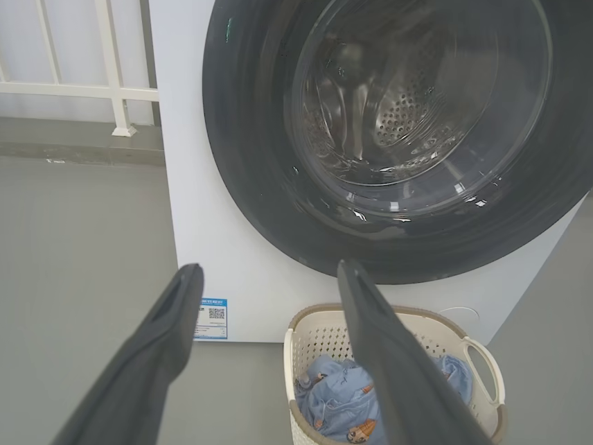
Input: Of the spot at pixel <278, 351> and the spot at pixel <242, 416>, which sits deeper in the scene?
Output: the spot at pixel <278, 351>
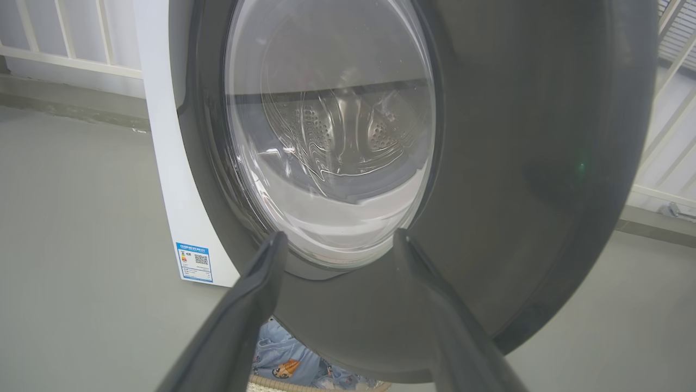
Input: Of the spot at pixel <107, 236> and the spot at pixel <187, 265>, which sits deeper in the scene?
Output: the spot at pixel <107, 236>
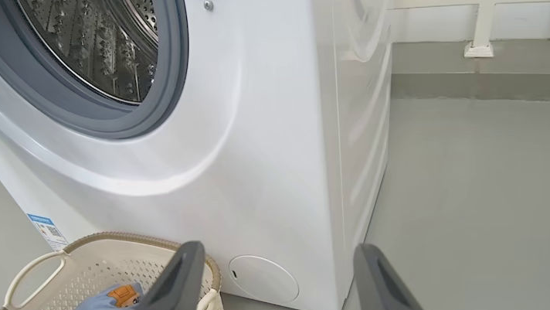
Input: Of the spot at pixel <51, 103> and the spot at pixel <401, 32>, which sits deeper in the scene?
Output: the spot at pixel <401, 32>
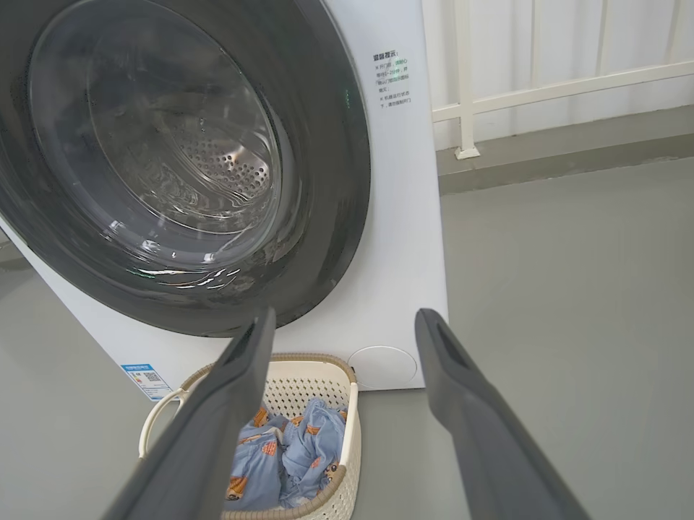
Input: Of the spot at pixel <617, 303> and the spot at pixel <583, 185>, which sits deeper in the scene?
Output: the spot at pixel <583, 185>
